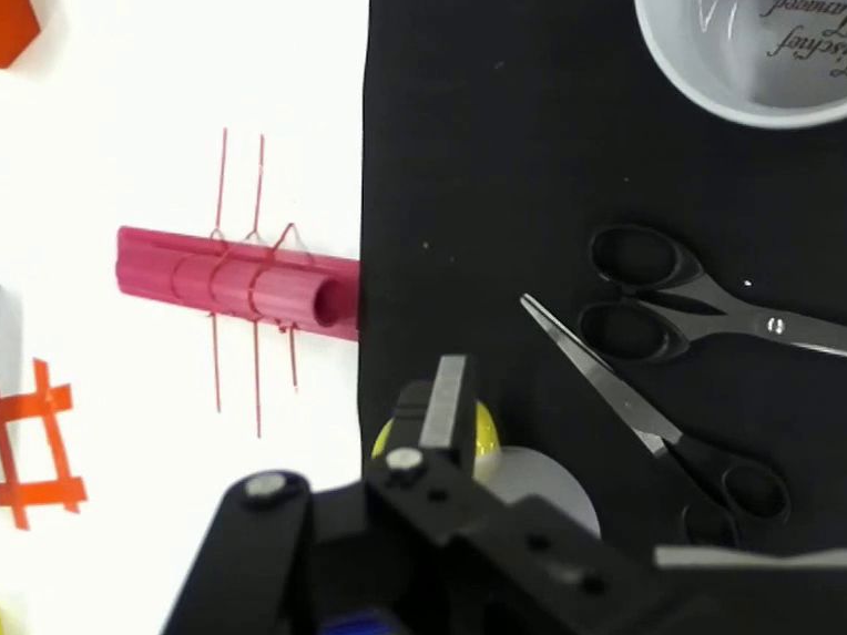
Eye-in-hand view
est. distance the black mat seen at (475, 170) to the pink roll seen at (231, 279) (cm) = 15
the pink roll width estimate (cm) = 4
